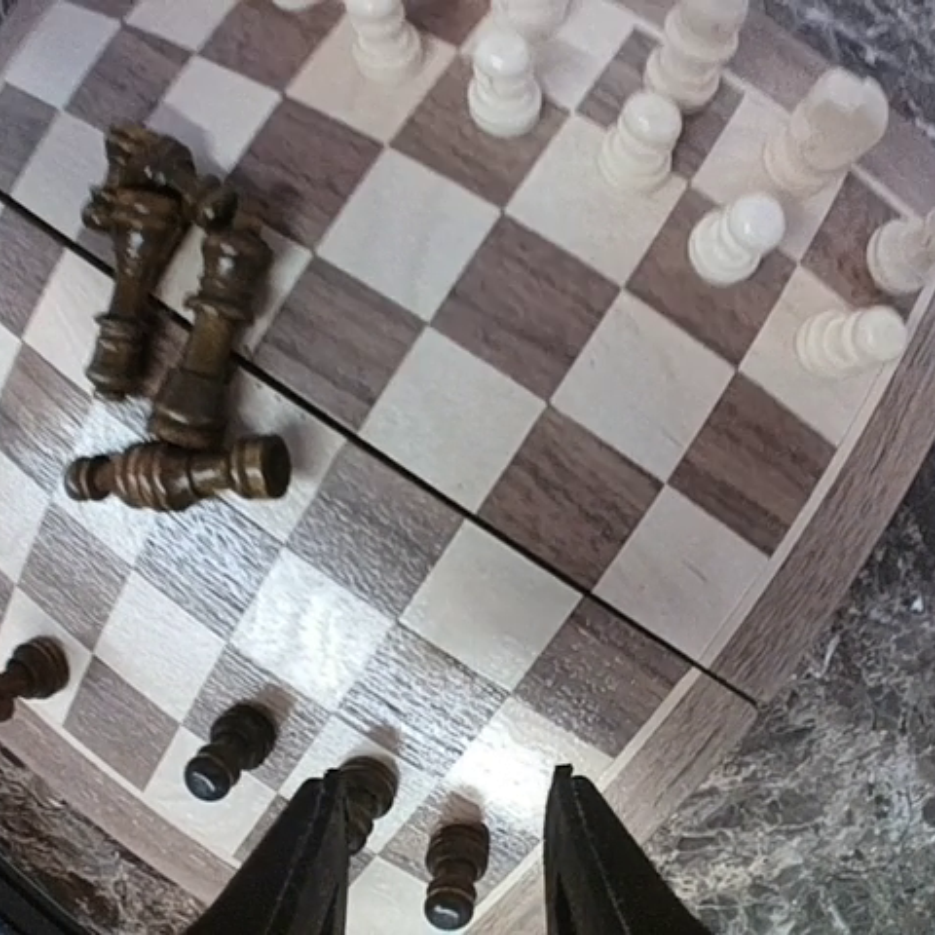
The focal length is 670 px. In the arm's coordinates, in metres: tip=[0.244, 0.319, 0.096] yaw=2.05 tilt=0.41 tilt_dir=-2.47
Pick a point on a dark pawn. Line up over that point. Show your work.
Dark pawn: pixel (242, 735)
Where the gripper would land: (466, 687)
Offset right in the picture: about -0.052 m
Offset up in the picture: about -0.013 m
Picture right, in the arm's axes = (cos(yaw), sin(yaw)) = (cos(2.05), sin(2.05)) = (-0.461, 0.887)
Picture up, in the arm's axes = (-sin(yaw), cos(yaw)) = (-0.887, -0.461)
Move = offset right * picture right + offset up * picture up = -0.052 * (-0.461, 0.887) + (-0.013) * (-0.887, -0.461) = (0.036, -0.040) m
New position = tip + move = (0.244, 0.319) + (0.036, -0.040) = (0.280, 0.279) m
Length of the move = sqrt(0.036^2 + (-0.040)^2) = 0.054 m
Lined up before the move (within 0.02 m)? 0.054 >= 0.02, so no
